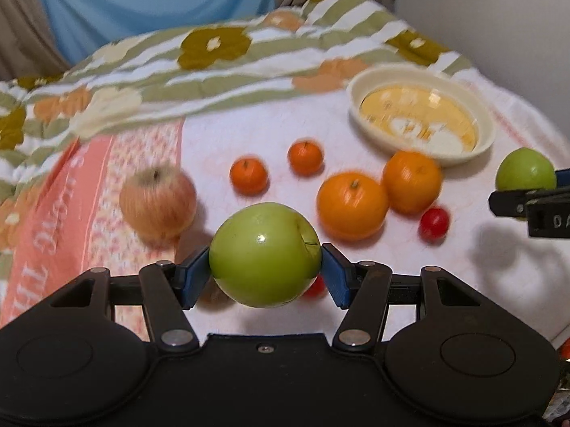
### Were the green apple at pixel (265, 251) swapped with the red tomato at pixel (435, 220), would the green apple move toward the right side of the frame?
Yes

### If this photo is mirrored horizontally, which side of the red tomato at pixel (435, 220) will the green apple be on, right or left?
Right

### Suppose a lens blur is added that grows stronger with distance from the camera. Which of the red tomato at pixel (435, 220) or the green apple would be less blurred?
The green apple

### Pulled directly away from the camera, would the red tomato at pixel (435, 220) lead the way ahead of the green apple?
Yes

